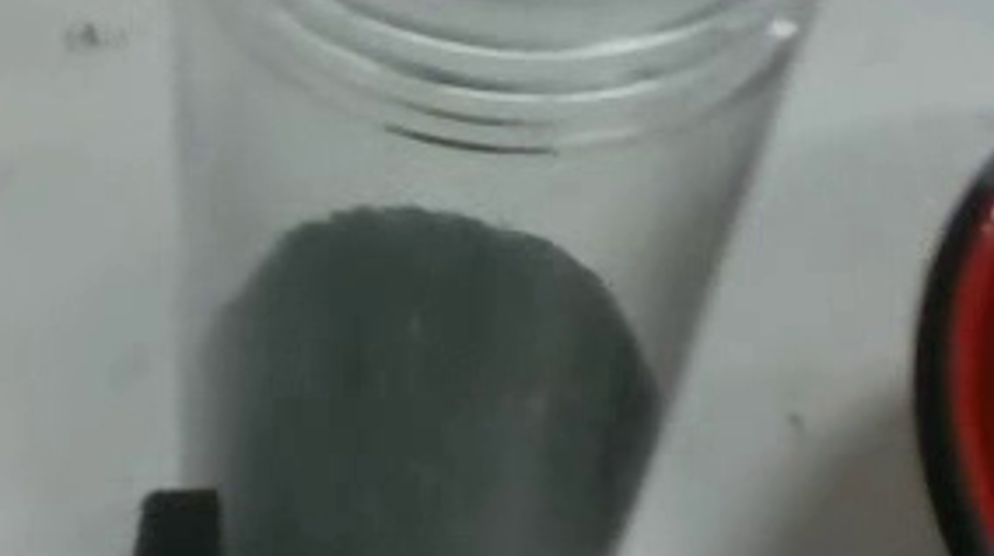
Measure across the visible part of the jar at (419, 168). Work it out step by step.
Physical size: about 5.8 cm
Opposite edges: (180, 143), (741, 203)
Size in pixels = sqrt((741 - 180)^2 + (203 - 143)^2) = 564 px
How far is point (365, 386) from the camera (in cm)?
22.7
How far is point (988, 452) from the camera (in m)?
0.30
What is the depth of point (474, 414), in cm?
22.8
